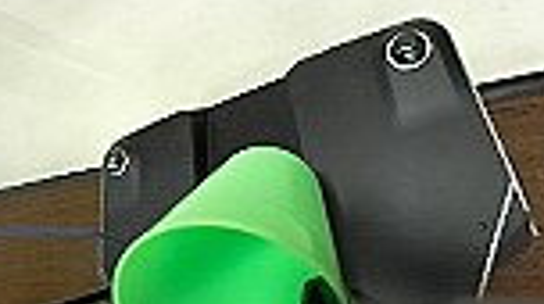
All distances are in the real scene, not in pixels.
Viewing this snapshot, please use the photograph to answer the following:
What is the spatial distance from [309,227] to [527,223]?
357 millimetres

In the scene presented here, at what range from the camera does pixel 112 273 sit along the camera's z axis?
1.857 ft

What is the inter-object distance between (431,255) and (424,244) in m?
0.013

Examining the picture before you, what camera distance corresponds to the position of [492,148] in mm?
352

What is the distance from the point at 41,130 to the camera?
3.473ft

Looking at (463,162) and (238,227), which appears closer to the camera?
(238,227)

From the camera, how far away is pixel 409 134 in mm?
397

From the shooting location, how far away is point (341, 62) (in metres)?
0.455

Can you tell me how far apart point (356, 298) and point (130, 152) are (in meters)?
0.472

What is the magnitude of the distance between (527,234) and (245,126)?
1.385ft

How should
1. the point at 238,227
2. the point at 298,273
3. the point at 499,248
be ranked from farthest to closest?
the point at 499,248, the point at 298,273, the point at 238,227

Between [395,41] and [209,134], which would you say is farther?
[209,134]

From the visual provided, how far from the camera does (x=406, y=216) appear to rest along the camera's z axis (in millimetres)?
376

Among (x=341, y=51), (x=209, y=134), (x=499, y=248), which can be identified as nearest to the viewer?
(x=499, y=248)

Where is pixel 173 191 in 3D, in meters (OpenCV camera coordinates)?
(-0.165, 0.067, 0.549)

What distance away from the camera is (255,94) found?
1.888 ft

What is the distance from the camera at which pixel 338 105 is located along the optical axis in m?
0.444

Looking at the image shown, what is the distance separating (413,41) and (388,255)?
0.880ft

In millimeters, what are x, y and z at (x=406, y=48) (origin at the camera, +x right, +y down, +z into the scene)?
(172, -133, 409)

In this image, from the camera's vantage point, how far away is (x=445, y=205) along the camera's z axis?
1.178 ft

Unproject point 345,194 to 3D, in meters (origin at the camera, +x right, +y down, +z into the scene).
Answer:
(0.094, 0.055, 0.412)

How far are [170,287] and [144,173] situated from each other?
46.8cm
